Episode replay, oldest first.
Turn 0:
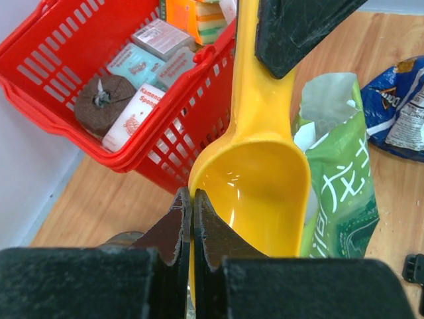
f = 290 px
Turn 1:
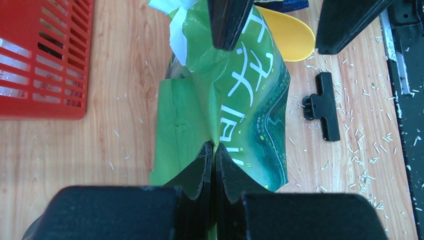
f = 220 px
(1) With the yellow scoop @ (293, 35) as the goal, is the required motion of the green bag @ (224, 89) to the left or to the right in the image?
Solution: right
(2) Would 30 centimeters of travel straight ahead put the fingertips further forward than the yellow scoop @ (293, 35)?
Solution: yes
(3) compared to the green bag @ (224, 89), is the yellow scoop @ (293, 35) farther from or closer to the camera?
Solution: farther
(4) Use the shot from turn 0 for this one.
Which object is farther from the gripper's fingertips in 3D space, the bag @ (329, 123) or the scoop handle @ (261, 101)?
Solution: the bag
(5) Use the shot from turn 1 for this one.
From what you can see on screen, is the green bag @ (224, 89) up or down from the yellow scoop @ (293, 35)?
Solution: down
